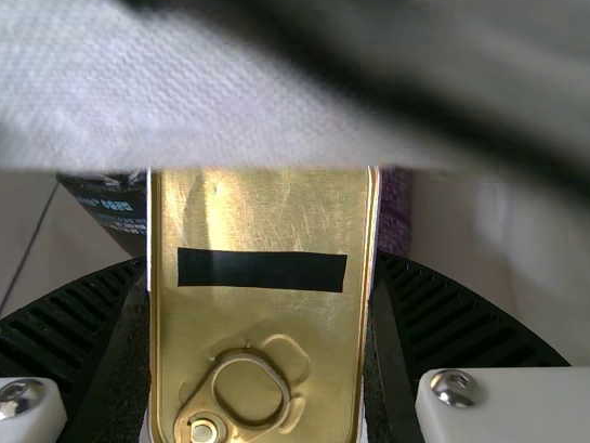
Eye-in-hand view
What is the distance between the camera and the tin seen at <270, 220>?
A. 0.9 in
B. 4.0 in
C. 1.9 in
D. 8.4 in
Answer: B
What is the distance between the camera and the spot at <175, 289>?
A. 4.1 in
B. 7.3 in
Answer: A
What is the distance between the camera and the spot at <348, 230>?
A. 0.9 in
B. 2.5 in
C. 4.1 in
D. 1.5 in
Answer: C
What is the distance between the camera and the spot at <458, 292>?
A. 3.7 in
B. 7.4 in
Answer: A
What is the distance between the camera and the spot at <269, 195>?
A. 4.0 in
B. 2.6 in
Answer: A
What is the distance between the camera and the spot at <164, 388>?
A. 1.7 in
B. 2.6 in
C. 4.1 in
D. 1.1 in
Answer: C
